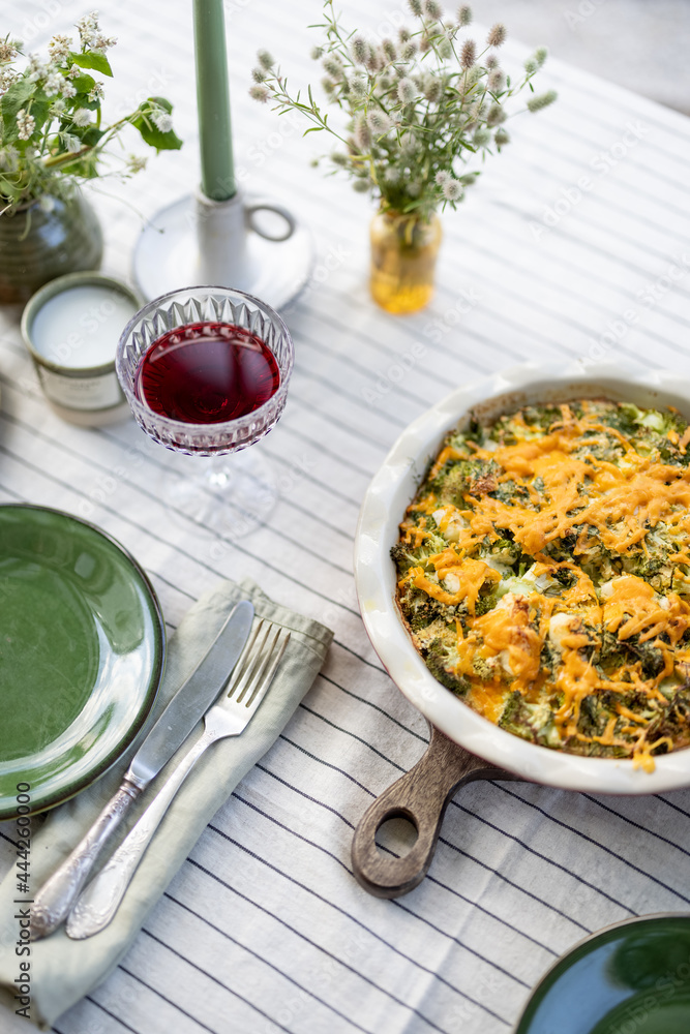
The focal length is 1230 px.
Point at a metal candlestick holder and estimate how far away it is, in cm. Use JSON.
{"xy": [225, 248], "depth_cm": 71.4}
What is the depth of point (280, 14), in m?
0.864
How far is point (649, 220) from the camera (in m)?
0.793
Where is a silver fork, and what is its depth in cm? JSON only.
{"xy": [147, 824], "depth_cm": 58.7}
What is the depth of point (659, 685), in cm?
57.7
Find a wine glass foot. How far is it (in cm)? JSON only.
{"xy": [220, 492], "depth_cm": 70.0}
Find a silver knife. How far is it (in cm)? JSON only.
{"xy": [143, 767], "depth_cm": 59.7}
